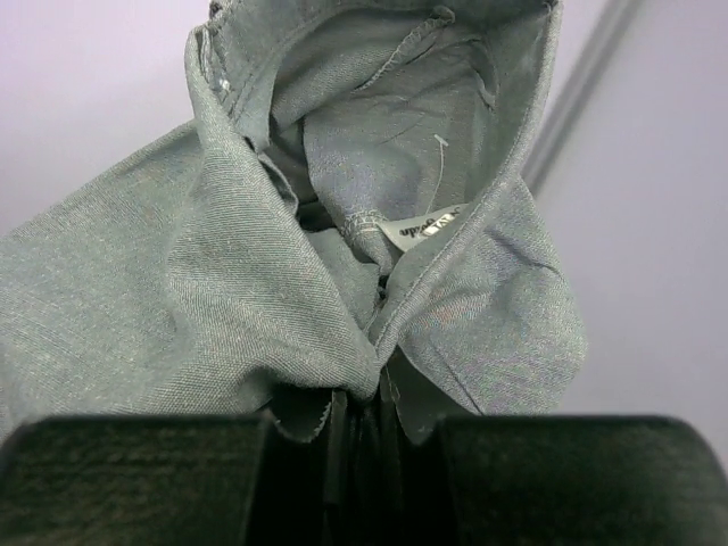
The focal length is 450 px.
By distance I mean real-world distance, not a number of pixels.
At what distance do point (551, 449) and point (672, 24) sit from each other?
0.581m

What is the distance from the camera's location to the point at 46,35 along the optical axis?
44.4 centimetres

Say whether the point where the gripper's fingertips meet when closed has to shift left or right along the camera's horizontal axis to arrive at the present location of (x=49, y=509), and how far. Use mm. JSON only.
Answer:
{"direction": "left", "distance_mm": 20}

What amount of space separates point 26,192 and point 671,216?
0.730 m

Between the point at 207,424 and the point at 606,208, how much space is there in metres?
0.564

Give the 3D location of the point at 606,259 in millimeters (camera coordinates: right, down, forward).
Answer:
(279, -21, 519)

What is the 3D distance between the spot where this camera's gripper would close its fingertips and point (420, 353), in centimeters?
2.6

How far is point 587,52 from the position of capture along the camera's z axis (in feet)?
1.614

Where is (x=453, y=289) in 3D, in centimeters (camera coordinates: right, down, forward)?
(2.5, 0.3, 13.4)

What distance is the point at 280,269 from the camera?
0.094 meters

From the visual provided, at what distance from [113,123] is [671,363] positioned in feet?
2.234

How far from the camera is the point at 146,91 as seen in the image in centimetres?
47.1

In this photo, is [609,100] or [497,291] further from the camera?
[609,100]

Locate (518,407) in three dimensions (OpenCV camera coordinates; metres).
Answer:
(0.046, 0.040, 0.137)

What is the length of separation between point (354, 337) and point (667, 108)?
1.714 ft

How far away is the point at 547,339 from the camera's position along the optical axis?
0.449ft

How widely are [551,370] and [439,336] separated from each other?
0.123ft

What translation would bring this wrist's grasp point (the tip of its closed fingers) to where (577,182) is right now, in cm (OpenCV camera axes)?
(24.9, -13.2, 37.5)

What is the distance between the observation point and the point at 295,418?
0.075 metres

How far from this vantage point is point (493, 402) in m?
0.135

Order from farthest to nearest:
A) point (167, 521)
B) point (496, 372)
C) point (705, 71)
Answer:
point (705, 71)
point (496, 372)
point (167, 521)

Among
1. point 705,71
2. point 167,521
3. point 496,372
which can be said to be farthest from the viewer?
point 705,71

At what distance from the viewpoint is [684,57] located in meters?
0.451

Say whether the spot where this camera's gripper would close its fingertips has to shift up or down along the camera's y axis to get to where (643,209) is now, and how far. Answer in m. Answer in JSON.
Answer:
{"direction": "up", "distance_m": 0.095}

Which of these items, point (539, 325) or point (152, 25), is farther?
point (152, 25)

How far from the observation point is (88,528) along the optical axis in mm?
29
